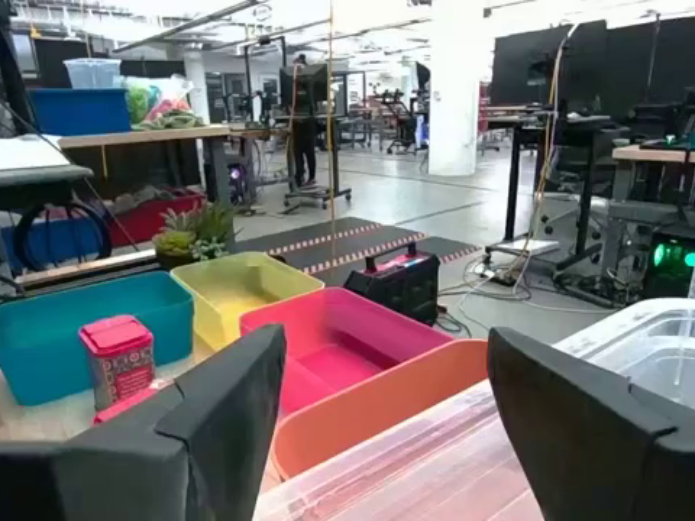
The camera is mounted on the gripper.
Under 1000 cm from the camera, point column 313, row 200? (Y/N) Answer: Y
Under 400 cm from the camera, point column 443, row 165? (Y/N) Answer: N
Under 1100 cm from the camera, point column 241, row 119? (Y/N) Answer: Y
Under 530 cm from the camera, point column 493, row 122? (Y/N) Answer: Y
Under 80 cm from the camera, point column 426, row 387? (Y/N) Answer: Y
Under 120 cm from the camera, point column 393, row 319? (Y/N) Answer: Y
